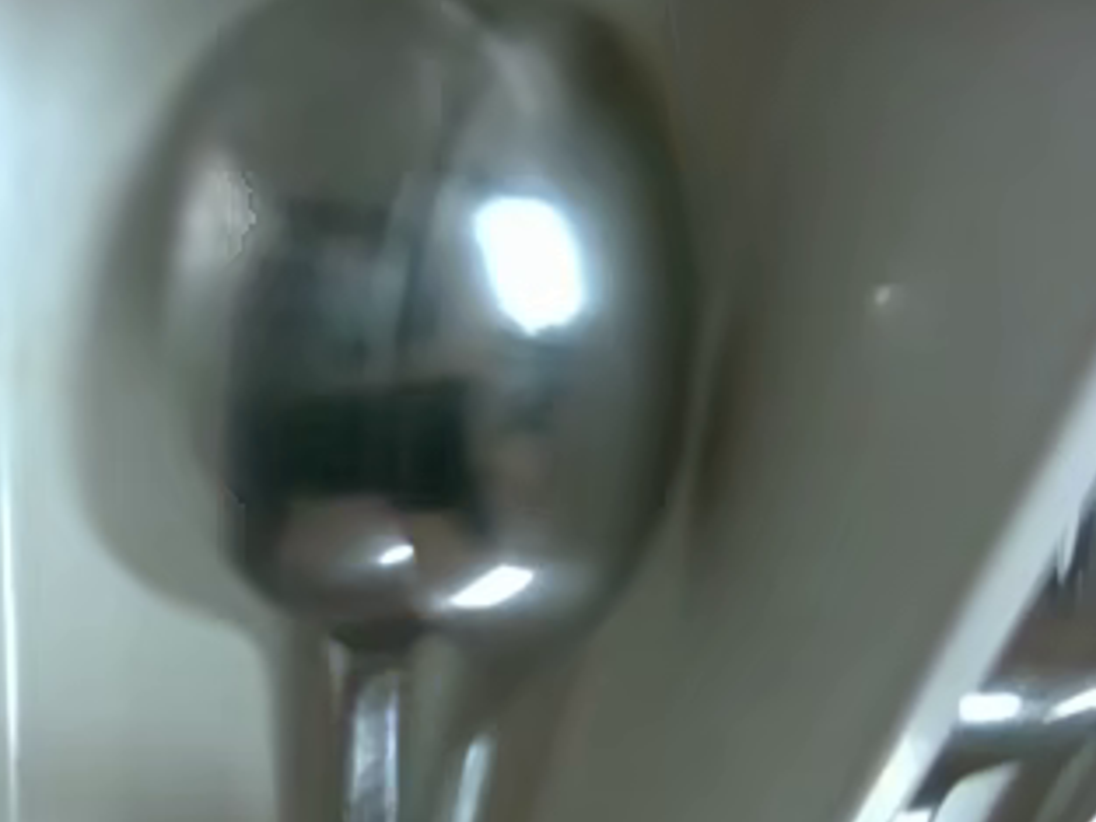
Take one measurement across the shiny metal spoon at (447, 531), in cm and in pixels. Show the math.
True size ≈ 5.1 cm
Edge pixels: (238, 572), (664, 489)
Size in the image = √((664 - 238)² + (572 - 489)²) = 434 px
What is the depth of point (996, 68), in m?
0.090
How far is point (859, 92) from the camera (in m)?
0.103
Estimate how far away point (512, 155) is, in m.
0.108
